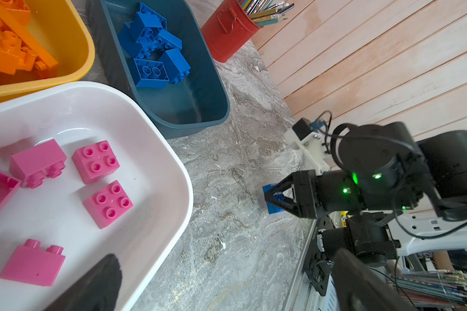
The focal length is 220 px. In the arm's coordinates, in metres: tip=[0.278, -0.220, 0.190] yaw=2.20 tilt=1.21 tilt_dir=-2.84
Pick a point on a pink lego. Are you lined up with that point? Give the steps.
Pink lego: pixel (32, 266)
Going straight down, the gripper lands at: (100, 287)
Error right in the picture ≈ -0.058 m
Error up in the picture ≈ 0.009 m
Picture right, in the arm's axes = (cos(yaw), sin(yaw)) = (cos(2.20), sin(2.20)) = (-0.589, 0.808)
Picture up, in the arm's axes = (-sin(yaw), cos(yaw)) = (-0.808, -0.589)
Move = error right * picture right + error up * picture up = -0.058 * (-0.589, 0.808) + 0.009 * (-0.808, -0.589) = (0.027, -0.052) m
Goal = tip + move = (0.278, -0.220) + (0.027, -0.052) = (0.305, -0.272) m
Length of the move = sqrt(0.027^2 + (-0.052)^2) = 0.059 m
Lined up (within 0.02 m)? 0.059 >= 0.02, so no
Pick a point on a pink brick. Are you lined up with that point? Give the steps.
Pink brick: pixel (110, 202)
Going straight down, the gripper lands at: (100, 287)
Error right in the picture ≈ -0.016 m, ignoring height (the point only appears right of the landing spot because of the viewpoint)
Error up in the picture ≈ 0.066 m
Picture right, in the arm's axes = (cos(yaw), sin(yaw)) = (cos(2.20), sin(2.20)) = (-0.589, 0.808)
Picture up, in the arm's axes = (-sin(yaw), cos(yaw)) = (-0.808, -0.589)
Move = error right * picture right + error up * picture up = -0.016 * (-0.589, 0.808) + 0.066 * (-0.808, -0.589) = (-0.044, -0.052) m
Goal = tip + move = (0.278, -0.220) + (-0.044, -0.052) = (0.234, -0.272) m
Length of the move = sqrt((-0.044)^2 + (-0.052)^2) = 0.068 m
Lined up (within 0.02 m)? 0.068 >= 0.02, so no
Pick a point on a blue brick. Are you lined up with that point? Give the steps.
Blue brick: pixel (175, 62)
Going straight down, the gripper lands at: (100, 287)
Error right in the picture ≈ 0.013 m
Error up in the picture ≈ 0.281 m
Picture right, in the arm's axes = (cos(yaw), sin(yaw)) = (cos(2.20), sin(2.20)) = (-0.589, 0.808)
Picture up, in the arm's axes = (-sin(yaw), cos(yaw)) = (-0.808, -0.589)
Move = error right * picture right + error up * picture up = 0.013 * (-0.589, 0.808) + 0.281 * (-0.808, -0.589) = (-0.235, -0.155) m
Goal = tip + move = (0.278, -0.220) + (-0.235, -0.155) = (0.043, -0.375) m
Length of the move = sqrt((-0.235)^2 + (-0.155)^2) = 0.282 m
Lined up (within 0.02 m)? 0.282 >= 0.02, so no
